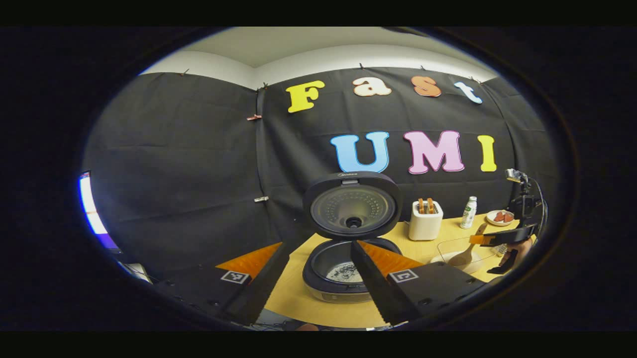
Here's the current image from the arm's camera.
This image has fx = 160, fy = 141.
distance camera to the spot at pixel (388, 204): 36 centimeters
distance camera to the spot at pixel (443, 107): 64 centimeters
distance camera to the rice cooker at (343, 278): 35 centimeters
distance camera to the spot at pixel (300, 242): 107 centimeters
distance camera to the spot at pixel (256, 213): 101 centimeters
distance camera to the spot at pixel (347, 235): 42 centimeters
